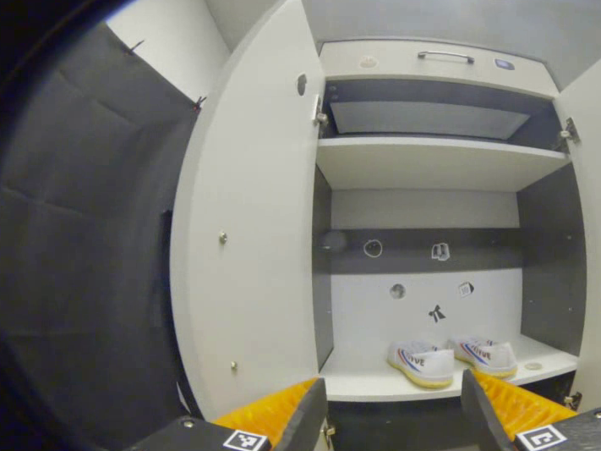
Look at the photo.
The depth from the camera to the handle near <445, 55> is 0.415 m.
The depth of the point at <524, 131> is 0.479 m.
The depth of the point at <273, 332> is 0.254 m.
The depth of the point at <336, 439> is 0.461 m.
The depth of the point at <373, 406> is 0.456 m.
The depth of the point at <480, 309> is 0.556 m.
